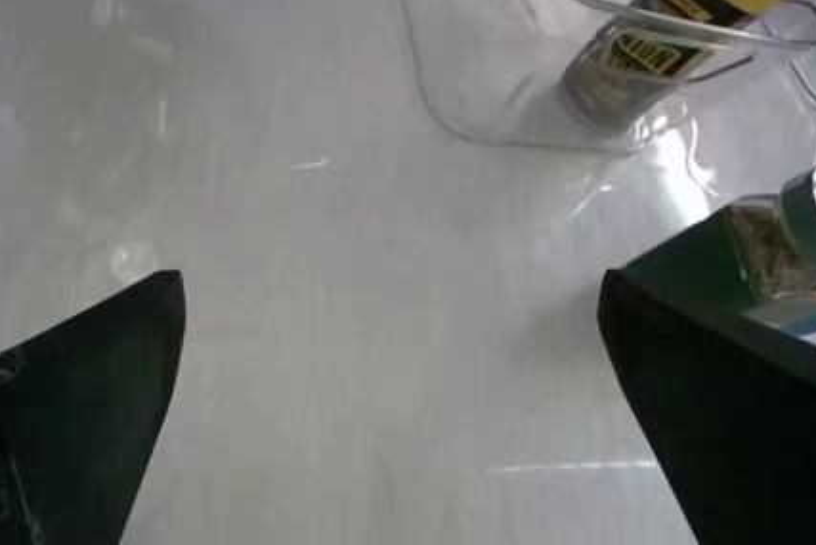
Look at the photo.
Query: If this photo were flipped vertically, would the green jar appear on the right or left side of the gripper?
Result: Right.
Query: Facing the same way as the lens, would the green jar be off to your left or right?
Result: Right.
